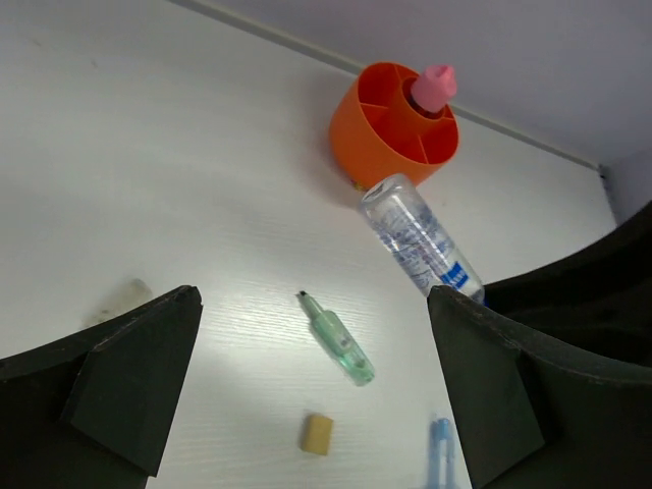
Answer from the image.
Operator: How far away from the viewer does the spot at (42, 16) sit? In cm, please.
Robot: 40.4 cm
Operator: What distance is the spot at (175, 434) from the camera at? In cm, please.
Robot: 32.1 cm
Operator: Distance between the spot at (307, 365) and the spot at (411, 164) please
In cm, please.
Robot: 24.1 cm
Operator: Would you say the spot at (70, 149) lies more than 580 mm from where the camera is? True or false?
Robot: false
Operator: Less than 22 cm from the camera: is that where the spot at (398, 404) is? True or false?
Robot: false
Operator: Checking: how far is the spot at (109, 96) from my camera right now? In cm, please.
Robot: 40.4 cm
